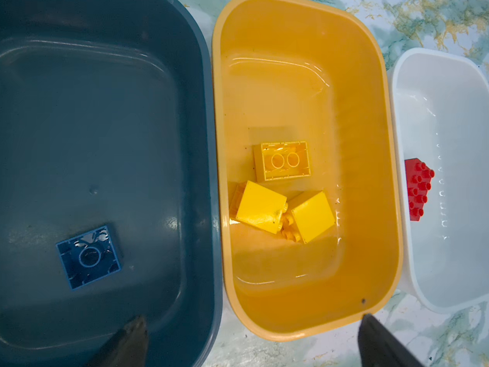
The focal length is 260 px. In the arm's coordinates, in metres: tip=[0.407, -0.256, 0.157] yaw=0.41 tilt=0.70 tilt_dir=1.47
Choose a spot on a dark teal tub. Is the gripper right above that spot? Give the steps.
Dark teal tub: pixel (40, 111)
Where the gripper would land: (186, 266)
Gap right in the image ≈ -0.110 m
Gap up in the image ≈ 0.111 m
Image right, in the arm's axes = (cos(yaw), sin(yaw)) = (cos(0.41), sin(0.41)) = (0.917, 0.399)
Image up, in the arm's axes = (-sin(yaw), cos(yaw)) = (-0.399, 0.917)
Move = gap right × image right + gap up × image up = -0.110 × (0.917, 0.399) + 0.111 × (-0.399, 0.917) = (-0.145, 0.058) m
Target = tip + move = (0.407, -0.256) + (-0.145, 0.058) = (0.262, -0.198) m
Length of the move = √((-0.145)² + 0.058²) = 0.156 m
Lined up (within 0.02 m)? 0.156 ≥ 0.02, so no
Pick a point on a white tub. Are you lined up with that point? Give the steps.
White tub: pixel (457, 242)
Where the gripper would land: (186, 266)
Gap right in the image ≈ 0.339 m
Gap up in the image ≈ 0.007 m
Image right, in the arm's axes = (cos(yaw), sin(yaw)) = (cos(0.41), sin(0.41)) = (0.917, 0.399)
Image up, in the arm's axes = (-sin(yaw), cos(yaw)) = (-0.399, 0.917)
Move = gap right × image right + gap up × image up = 0.339 × (0.917, 0.399) + 0.007 × (-0.399, 0.917) = (0.308, 0.142) m
Target = tip + move = (0.407, -0.256) + (0.308, 0.142) = (0.715, -0.114) m
Length of the move = √(0.308² + 0.142²) = 0.339 m
Lined up (within 0.02 m)? 0.339 ≥ 0.02, so no
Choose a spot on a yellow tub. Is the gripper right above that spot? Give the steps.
Yellow tub: pixel (300, 74)
Where the gripper would land: (186, 266)
Gap right in the image ≈ 0.114 m
Gap up in the image ≈ 0.179 m
Image right, in the arm's axes = (cos(yaw), sin(yaw)) = (cos(0.41), sin(0.41)) = (0.917, 0.399)
Image up, in the arm's axes = (-sin(yaw), cos(yaw)) = (-0.399, 0.917)
Move = gap right × image right + gap up × image up = 0.114 × (0.917, 0.399) + 0.179 × (-0.399, 0.917) = (0.033, 0.210) m
Target = tip + move = (0.407, -0.256) + (0.033, 0.210) = (0.440, -0.046) m
Length of the move = √(0.033² + 0.210²) = 0.213 m
Lined up (within 0.02 m)? 0.213 ≥ 0.02, so no
